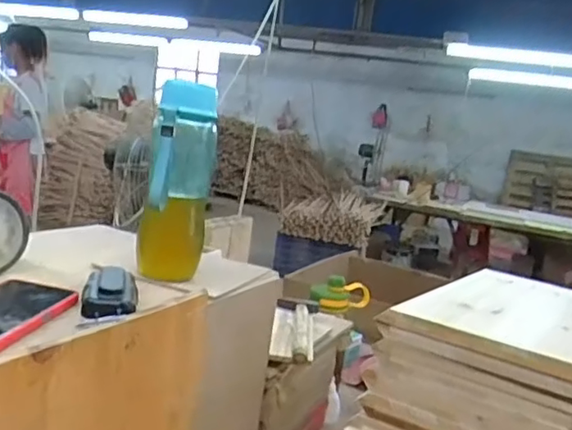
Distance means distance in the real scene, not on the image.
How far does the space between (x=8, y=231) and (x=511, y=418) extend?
0.59 meters

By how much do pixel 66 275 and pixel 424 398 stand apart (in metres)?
0.43

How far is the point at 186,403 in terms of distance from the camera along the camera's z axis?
2.163 ft

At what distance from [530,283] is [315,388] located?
0.41 meters

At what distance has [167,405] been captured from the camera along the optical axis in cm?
62.3

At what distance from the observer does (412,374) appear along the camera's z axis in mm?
701

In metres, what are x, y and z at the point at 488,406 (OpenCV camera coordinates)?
(0.225, 0.212, 0.657)

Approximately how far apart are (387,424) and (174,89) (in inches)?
18.57

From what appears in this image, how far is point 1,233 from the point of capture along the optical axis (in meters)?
0.64

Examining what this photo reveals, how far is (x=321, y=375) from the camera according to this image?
3.561 ft

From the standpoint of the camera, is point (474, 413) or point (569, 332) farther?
point (569, 332)

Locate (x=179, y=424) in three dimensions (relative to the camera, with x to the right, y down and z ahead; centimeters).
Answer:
(-11.8, 23.0, 65.3)

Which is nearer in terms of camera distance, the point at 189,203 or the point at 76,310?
the point at 76,310

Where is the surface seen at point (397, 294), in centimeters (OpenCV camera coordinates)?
(39.7, 28.3, 212.1)

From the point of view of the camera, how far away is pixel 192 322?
63.1 centimetres

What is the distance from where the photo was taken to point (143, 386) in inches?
22.72

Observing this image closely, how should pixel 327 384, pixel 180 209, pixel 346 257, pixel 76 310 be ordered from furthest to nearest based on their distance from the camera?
pixel 346 257, pixel 327 384, pixel 180 209, pixel 76 310

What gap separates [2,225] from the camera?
0.64 m

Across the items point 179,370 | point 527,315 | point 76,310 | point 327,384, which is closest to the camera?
point 76,310

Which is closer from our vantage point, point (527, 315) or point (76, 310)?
point (76, 310)

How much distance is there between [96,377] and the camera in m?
0.51

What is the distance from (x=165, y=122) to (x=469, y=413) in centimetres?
47.0

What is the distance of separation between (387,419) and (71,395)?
394 millimetres
